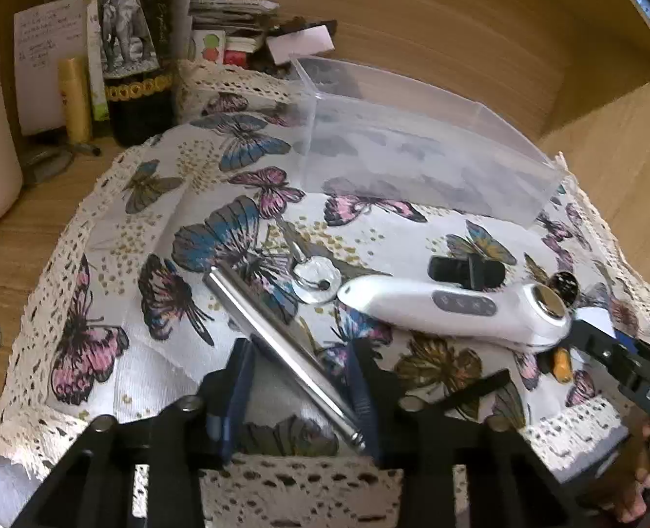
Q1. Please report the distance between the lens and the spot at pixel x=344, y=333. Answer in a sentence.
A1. The spot at pixel x=344, y=333 sits about 12.9 centimetres away.

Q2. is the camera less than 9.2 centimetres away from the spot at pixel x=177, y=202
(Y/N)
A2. N.

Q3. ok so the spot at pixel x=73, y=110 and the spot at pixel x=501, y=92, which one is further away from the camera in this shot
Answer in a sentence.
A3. It's the spot at pixel x=501, y=92.

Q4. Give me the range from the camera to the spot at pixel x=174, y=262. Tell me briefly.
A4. Estimated at 13.1 centimetres.

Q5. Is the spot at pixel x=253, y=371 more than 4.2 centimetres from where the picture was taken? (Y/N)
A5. Y.

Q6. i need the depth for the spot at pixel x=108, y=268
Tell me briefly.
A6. Roughly 12.0 centimetres from the viewpoint.

